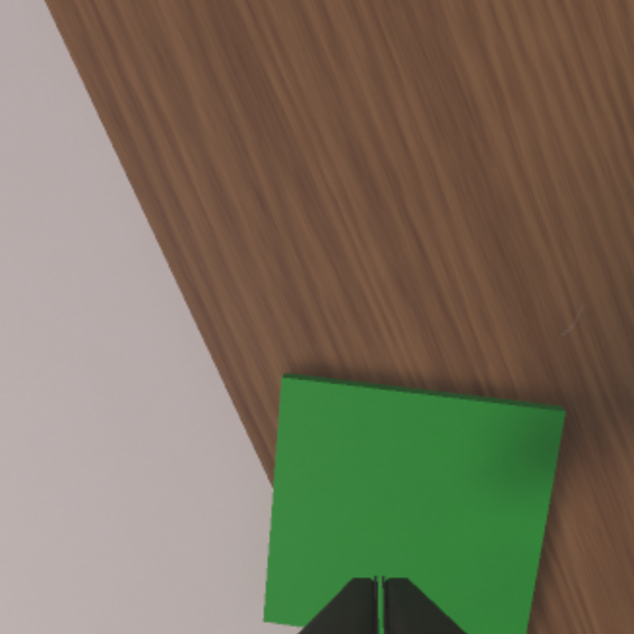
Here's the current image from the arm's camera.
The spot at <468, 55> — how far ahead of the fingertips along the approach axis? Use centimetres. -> 3.1 centimetres
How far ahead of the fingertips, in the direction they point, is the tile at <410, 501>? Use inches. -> 1.2 inches
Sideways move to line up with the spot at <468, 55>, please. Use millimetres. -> right: 21 millimetres
